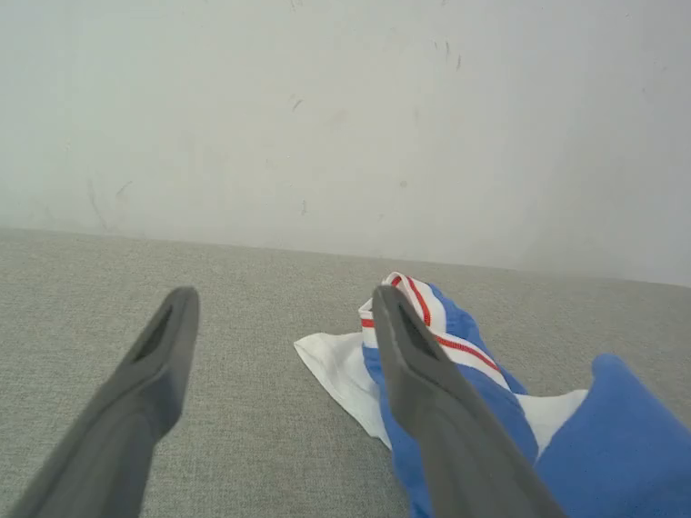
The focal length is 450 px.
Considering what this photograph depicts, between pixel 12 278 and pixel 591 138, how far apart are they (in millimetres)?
676

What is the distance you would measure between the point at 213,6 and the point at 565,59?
0.418m

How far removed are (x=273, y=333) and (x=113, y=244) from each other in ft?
0.637

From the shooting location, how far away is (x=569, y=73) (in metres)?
0.563

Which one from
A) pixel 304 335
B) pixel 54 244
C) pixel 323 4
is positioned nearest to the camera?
pixel 304 335

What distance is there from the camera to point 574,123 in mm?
601

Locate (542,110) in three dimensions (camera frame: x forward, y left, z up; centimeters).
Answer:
(58.2, -24.8, 18.8)

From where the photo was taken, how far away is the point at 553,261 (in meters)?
0.721

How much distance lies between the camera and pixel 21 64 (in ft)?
1.443

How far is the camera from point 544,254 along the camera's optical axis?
0.711m

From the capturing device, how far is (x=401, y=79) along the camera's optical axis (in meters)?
0.528

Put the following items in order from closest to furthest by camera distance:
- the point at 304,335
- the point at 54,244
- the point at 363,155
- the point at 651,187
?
the point at 304,335 → the point at 54,244 → the point at 363,155 → the point at 651,187

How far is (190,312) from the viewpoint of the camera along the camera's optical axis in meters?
0.095

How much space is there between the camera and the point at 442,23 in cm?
50.2

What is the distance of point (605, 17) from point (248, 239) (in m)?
0.513

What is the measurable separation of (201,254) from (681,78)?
2.102 feet

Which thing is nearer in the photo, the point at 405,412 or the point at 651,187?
the point at 405,412

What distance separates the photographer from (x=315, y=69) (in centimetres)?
50.3

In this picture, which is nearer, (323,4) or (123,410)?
(123,410)

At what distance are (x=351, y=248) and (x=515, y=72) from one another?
0.304m

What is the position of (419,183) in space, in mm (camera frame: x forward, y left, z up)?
(605, -97, 100)

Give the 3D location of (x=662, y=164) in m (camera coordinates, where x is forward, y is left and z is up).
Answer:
(0.663, -0.447, 0.135)

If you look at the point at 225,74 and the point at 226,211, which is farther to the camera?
the point at 226,211
